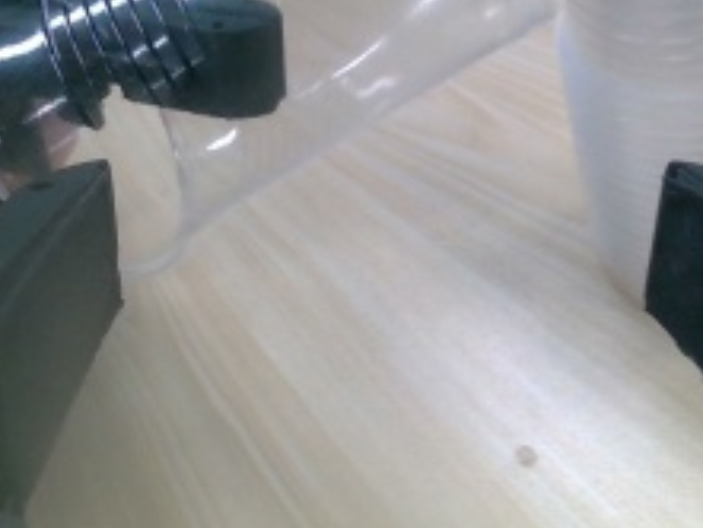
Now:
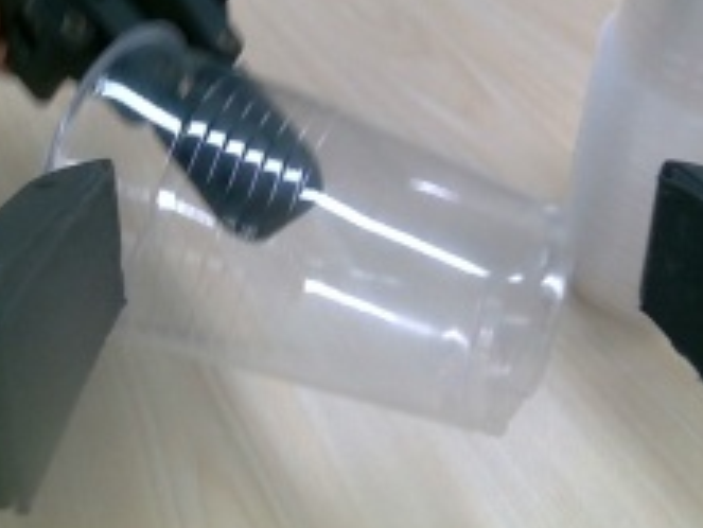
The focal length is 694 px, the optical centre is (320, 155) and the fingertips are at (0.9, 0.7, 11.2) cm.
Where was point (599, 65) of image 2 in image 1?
[565, 66]
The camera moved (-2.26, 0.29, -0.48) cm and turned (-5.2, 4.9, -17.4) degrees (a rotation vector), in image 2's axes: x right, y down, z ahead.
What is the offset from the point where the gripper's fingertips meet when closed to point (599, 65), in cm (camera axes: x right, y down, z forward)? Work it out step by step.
Match in image 1: (565, 66)
Lens distortion: small
With the camera's turn undone = (565, 66) rotated by (5.2, -4.9, 17.4) degrees = (527, 73)
Parallax in x = 527 - 599 = -72 px
Pixels from centre = 527 - 320 = 207 px
Depth = (focal length * move right - pixels from centre * move ahead) / parallax = (694 * (-2.26) - 207 * (-0.48)) / (-72) = (-1568.44 - (-99.36)) / (-72) = -1469.08 / (-72) = 20.4 cm
Right of the camera = (x - centre x) * depth / focal length = (599 - 320) * 20.4 / 694 = 8.2 cm
Down from the camera = (y - centre y) * depth / focal length = (65 - 155) * 20.4 / 694 = -2.6 cm
Offset = (right, down, depth) - fingertips = (8.2, -2.6, 20.4) - (0.9, 0.7, 11.2) = (7.3, -3.3, 9.2) cm
Would the fingertips close on that exact spot? no
